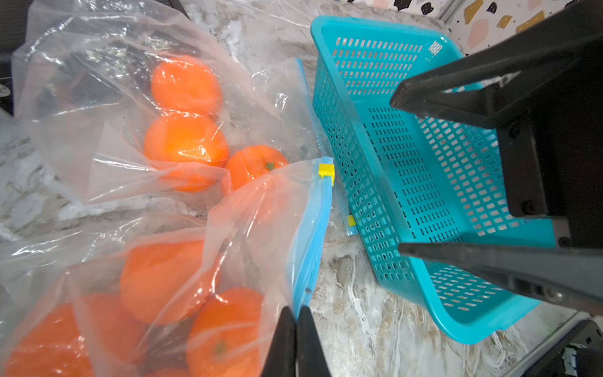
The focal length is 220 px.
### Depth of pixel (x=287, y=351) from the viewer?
67 millimeters

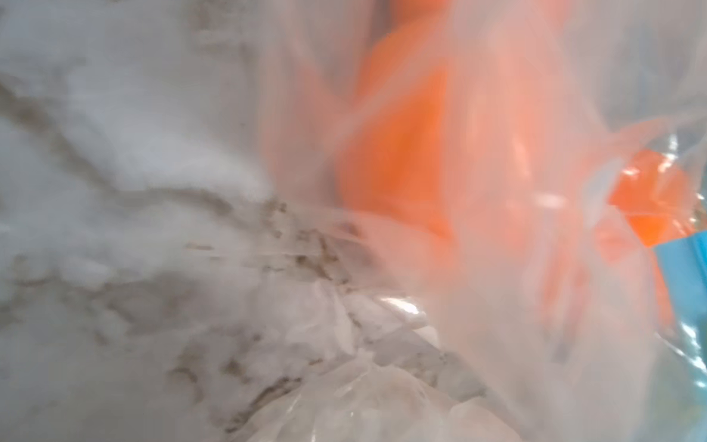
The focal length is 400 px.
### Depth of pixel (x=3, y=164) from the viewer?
107 millimeters

